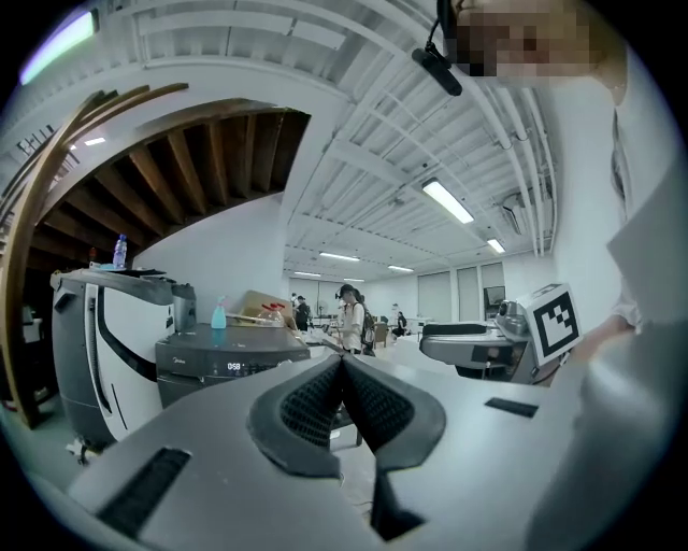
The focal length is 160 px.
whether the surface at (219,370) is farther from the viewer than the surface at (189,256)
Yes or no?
no
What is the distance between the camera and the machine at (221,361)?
approx. 0.44 metres
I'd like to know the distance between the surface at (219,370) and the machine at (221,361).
approx. 0.04 metres
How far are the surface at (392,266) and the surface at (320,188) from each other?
approx. 3.29 metres
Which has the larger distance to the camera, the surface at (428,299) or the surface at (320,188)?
the surface at (428,299)
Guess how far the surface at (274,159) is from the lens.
approx. 1.55 metres
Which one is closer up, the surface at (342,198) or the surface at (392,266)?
the surface at (342,198)
